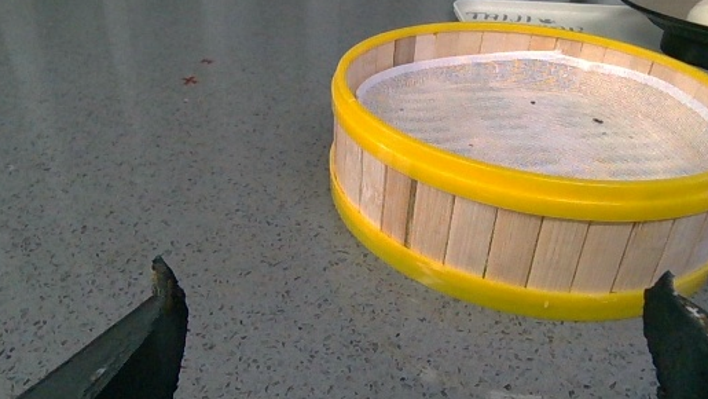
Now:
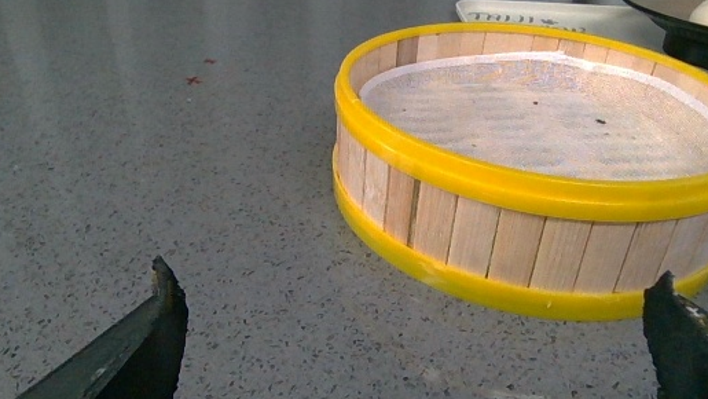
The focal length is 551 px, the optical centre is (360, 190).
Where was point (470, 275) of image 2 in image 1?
[468, 275]
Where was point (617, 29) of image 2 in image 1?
[615, 28]
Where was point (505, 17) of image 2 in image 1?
[502, 16]
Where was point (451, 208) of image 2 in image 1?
[448, 208]
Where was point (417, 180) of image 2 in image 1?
[413, 180]
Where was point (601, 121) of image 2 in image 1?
[598, 121]
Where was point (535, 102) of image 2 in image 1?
[533, 101]
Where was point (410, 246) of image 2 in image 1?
[407, 247]
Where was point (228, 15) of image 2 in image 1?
[226, 15]
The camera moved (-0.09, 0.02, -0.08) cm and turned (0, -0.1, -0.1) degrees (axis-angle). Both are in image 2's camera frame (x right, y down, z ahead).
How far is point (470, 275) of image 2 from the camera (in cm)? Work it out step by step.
Match in image 1: (468, 275)
Lens distortion: small
With the camera's turn undone = (468, 275) rotated by (0, 0.1, 0.1) degrees = (469, 275)
Disparity in x = 469 − 470 = -1 px, too small to triangulate
Depth by eye ≈ 23.3 cm
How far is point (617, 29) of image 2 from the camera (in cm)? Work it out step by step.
Match in image 1: (615, 28)
Lens distortion: small
With the camera's turn undone = (615, 28) rotated by (0, 0.1, 0.1) degrees = (616, 28)
Disparity in x = 616 − 617 = -1 px, too small to triangulate
Depth by eye ≈ 63.7 cm
